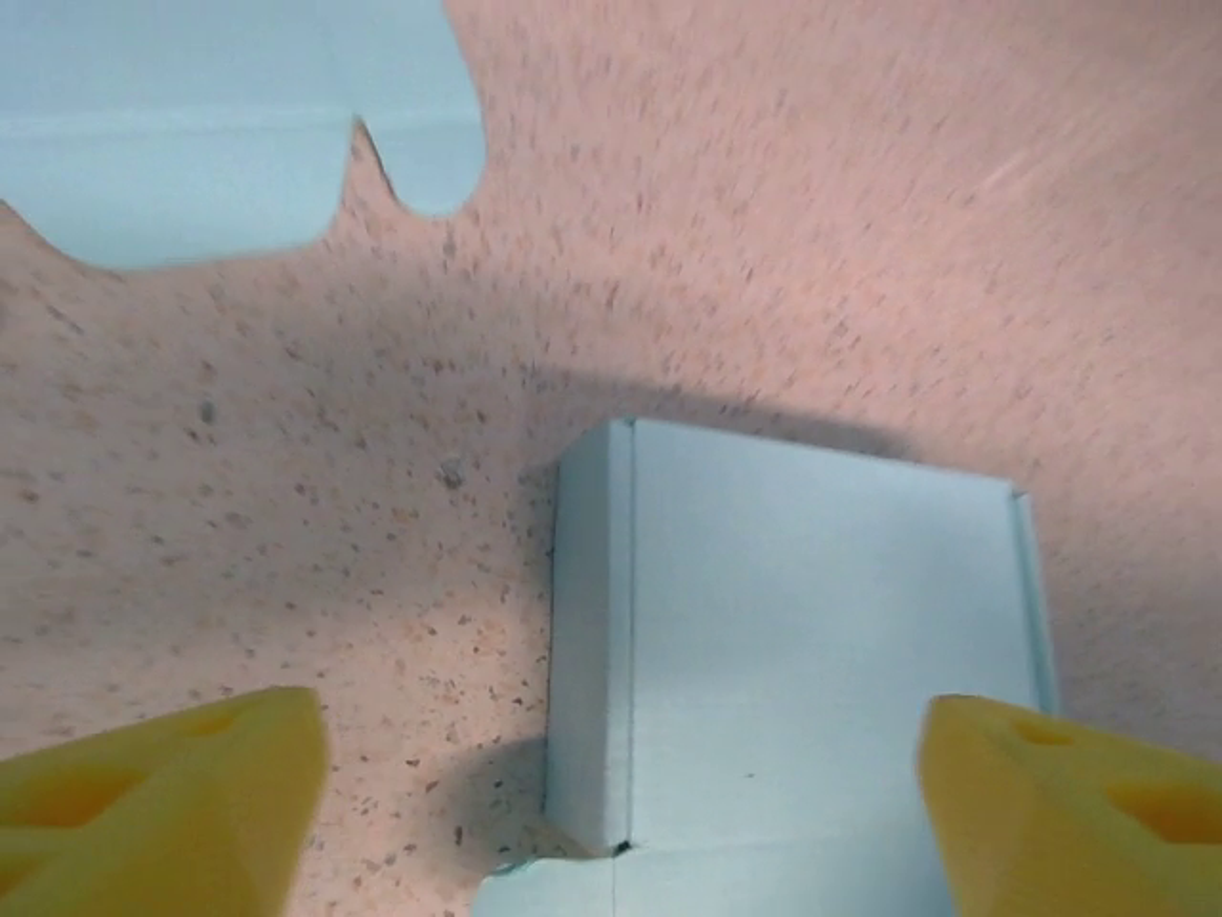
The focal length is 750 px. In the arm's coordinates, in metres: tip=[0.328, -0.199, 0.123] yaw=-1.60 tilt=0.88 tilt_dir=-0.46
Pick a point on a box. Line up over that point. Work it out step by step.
Box: pixel (802, 631)
Going straight down, the gripper lands at: (423, 708)
Offset right in the picture ≈ 0.089 m
Offset up in the picture ≈ 0.020 m
Picture right, in the arm's axes = (cos(yaw), sin(yaw)) = (cos(-1.60), sin(-1.60)) = (-0.029, -1.000)
Picture up, in the arm's axes = (-sin(yaw), cos(yaw)) = (1.000, -0.029)
Move = offset right × picture right + offset up × picture up = 0.089 × (-0.029, -1.000) + 0.020 × (1.000, -0.029) = (0.017, -0.090) m
New position = tip + move = (0.328, -0.199) + (0.017, -0.090) = (0.345, -0.289) m
Length of the move = √(0.017² + (-0.090)²) = 0.092 m
Lined up before moving (within 0.02 m)? 0.092 ≥ 0.02, so no
